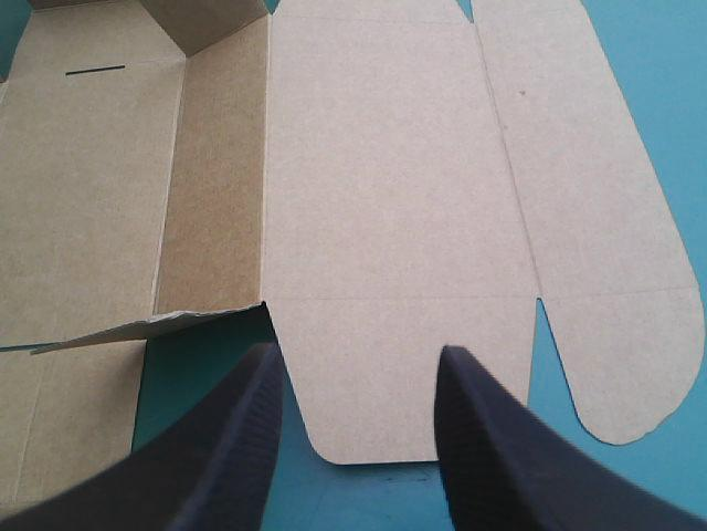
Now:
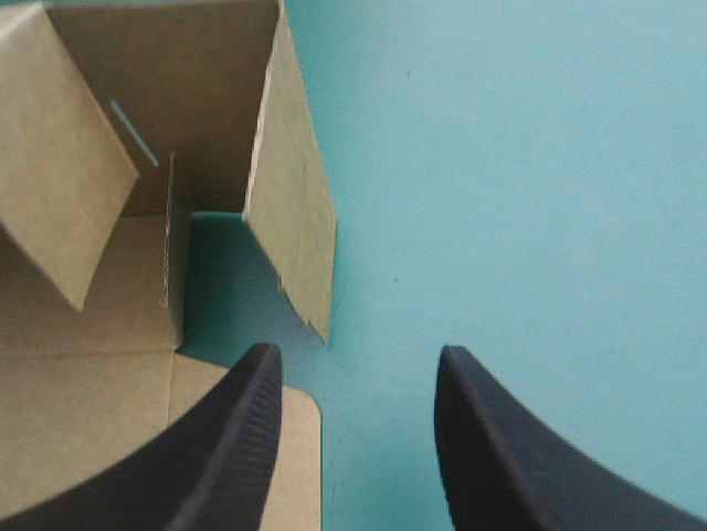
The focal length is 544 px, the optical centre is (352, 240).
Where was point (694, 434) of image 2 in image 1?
out of view
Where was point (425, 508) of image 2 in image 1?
hidden
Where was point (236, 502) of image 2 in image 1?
on the gripper
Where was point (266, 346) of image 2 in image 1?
on the gripper
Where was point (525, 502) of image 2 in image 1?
on the gripper
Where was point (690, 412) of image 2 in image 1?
out of view
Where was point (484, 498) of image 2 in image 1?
on the gripper
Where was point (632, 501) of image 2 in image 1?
on the gripper
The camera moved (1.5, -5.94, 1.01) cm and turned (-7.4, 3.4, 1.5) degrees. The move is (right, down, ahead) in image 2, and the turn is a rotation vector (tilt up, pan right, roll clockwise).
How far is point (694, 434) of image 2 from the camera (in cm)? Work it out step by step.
Match in image 1: out of view, so can't triangulate
Estimated depth ≈ 32.9 cm
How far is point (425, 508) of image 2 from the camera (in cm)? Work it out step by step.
Match in image 1: hidden, so can't triangulate
Estimated depth ≈ 32.3 cm
